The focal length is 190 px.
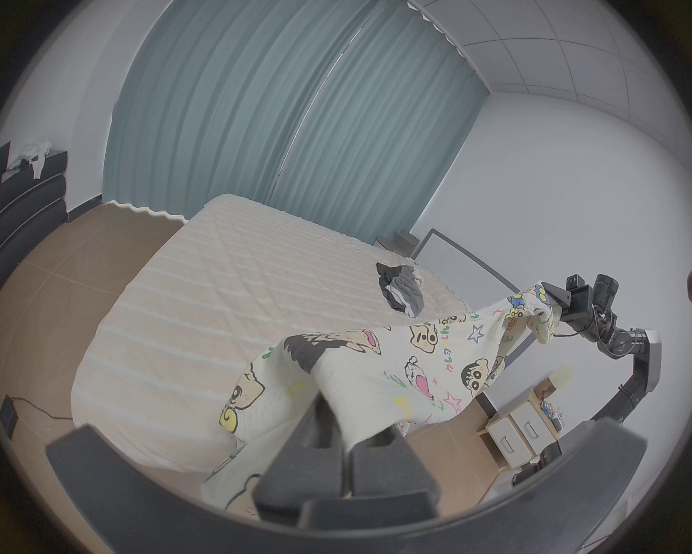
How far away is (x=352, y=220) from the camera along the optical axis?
1.923 metres

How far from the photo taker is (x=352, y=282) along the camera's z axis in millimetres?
935

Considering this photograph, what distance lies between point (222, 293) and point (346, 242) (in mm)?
1101

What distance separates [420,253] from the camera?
2.039 m

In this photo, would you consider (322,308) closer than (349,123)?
Yes

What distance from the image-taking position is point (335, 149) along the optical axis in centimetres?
143.4

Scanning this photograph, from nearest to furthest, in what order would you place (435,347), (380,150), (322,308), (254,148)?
(435,347) < (322,308) < (254,148) < (380,150)

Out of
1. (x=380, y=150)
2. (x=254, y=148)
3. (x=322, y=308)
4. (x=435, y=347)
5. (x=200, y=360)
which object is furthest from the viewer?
(x=380, y=150)

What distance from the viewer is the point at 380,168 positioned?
166.7 centimetres

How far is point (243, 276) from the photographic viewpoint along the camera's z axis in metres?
0.580

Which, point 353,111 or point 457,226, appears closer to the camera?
point 353,111

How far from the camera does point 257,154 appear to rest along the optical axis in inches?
49.42

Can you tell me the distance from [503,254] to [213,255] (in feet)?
6.341

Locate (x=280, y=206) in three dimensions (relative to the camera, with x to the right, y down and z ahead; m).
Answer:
(-0.589, -0.638, 1.579)

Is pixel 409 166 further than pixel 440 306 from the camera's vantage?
Yes

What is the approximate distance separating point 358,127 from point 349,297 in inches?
59.39

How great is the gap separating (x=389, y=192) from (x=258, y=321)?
186.3 cm

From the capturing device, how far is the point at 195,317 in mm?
371

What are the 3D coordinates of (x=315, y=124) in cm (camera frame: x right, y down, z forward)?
(-24.6, -124.0, 125.8)

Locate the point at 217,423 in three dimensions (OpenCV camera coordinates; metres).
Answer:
(-0.220, 0.254, 0.230)

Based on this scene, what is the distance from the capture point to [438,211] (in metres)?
1.963

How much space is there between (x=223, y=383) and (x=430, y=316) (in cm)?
101.8

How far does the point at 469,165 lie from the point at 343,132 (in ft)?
4.714
